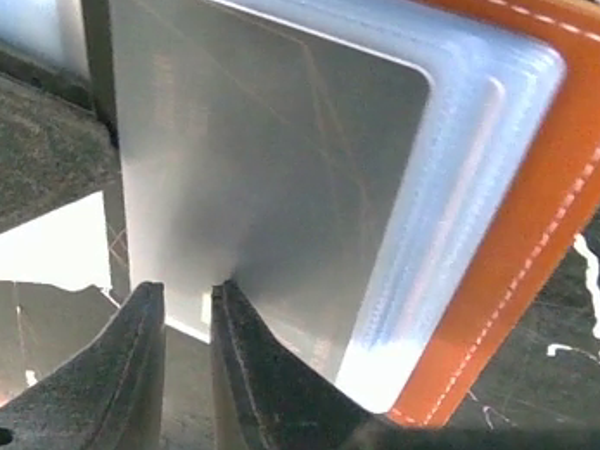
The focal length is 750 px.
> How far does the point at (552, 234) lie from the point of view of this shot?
Somewhere near 12 cm.
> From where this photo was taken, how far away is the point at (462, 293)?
Approximately 13 cm.
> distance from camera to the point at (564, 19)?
I'd estimate 10 cm.
